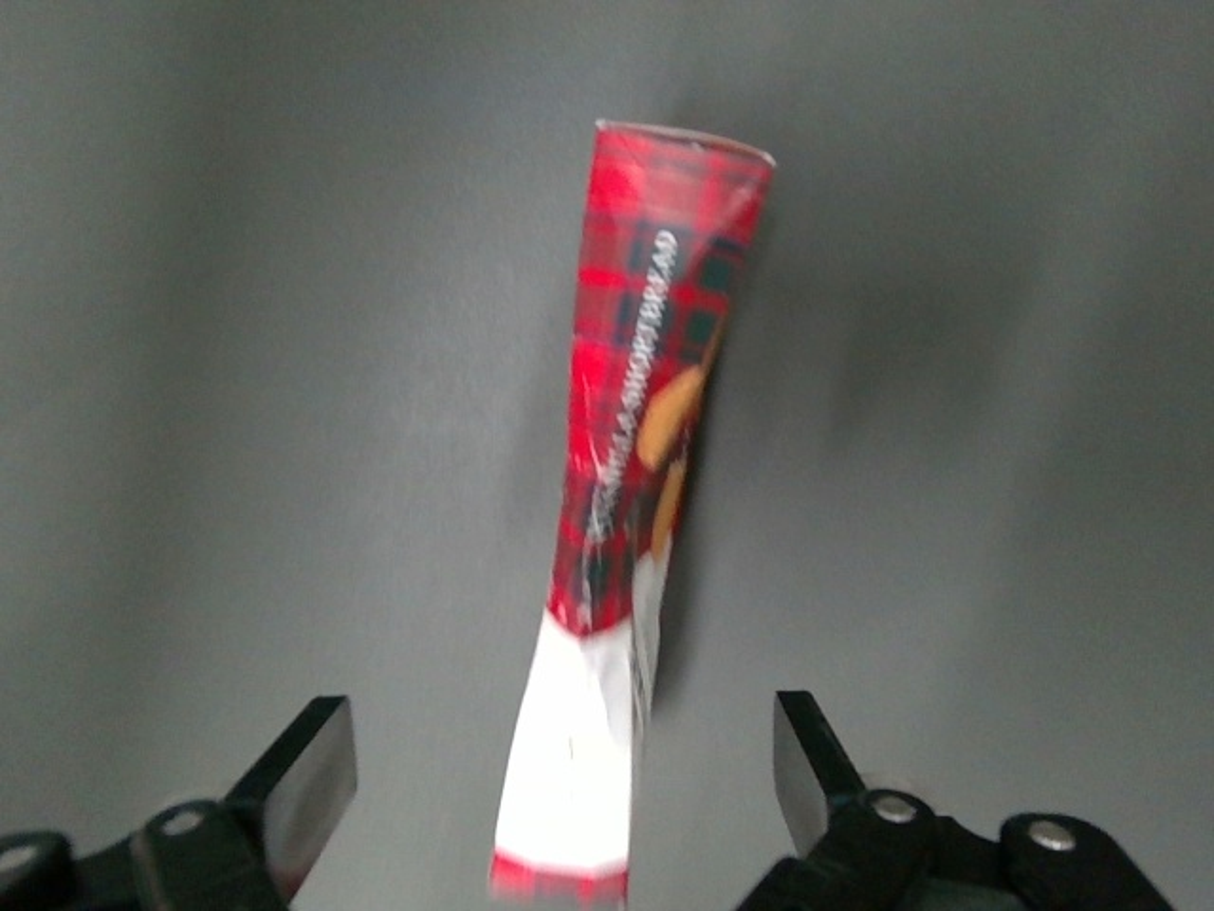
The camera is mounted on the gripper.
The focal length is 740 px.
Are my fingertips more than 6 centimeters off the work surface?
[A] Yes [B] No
A
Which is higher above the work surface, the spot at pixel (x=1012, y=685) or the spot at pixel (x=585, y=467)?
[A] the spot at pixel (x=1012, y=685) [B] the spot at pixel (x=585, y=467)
B
